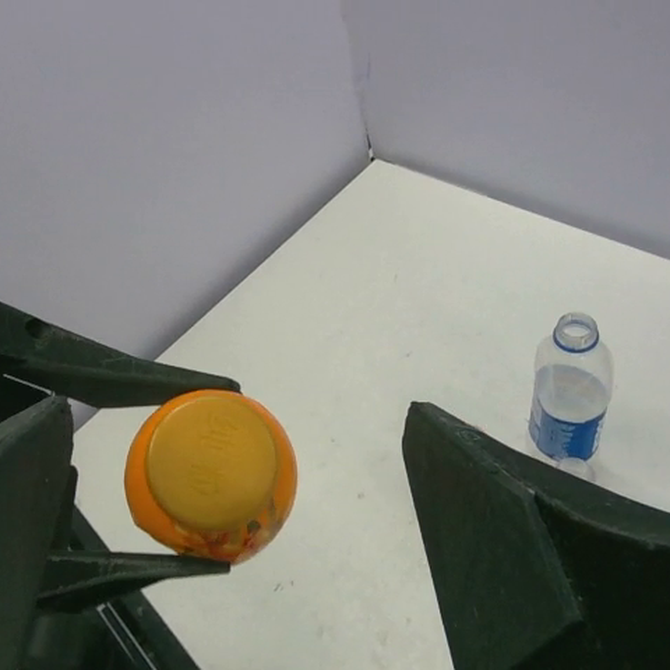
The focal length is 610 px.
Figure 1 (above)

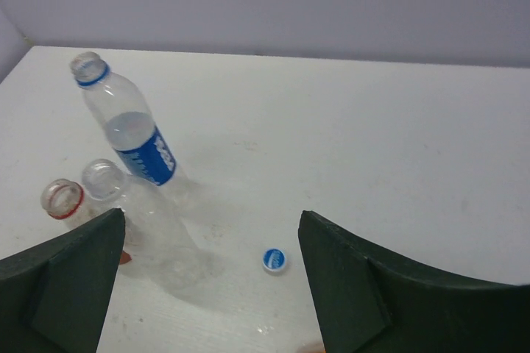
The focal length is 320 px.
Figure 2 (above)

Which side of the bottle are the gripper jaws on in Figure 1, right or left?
left
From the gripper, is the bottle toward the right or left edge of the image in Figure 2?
left
